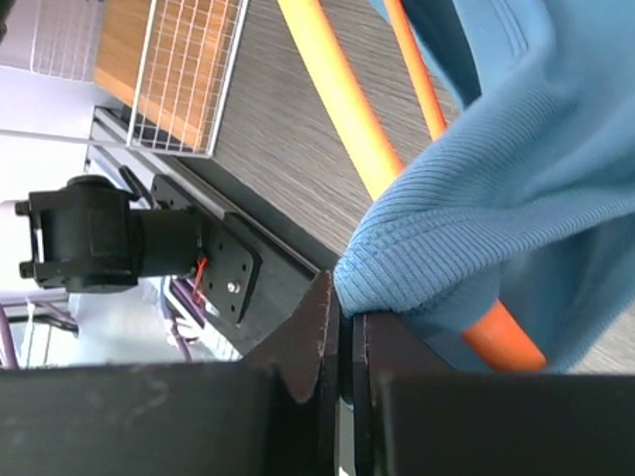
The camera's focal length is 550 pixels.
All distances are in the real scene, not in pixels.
distance the spot at (269, 190) to the spot at (407, 224): 13.5 in
depth separation the spot at (407, 224) to the spot at (48, 354): 29.1 in
d(the spot at (272, 290), the spot at (48, 354)): 22.0 in
the spot at (269, 190) range from camera: 17.9 in
viewer distance to the spot at (272, 290): 17.9 in
the spot at (103, 358) distance from viewpoint: 28.4 in
the spot at (57, 171) distance to camera: 29.5 in
the spot at (527, 244) observed depth: 5.0 in
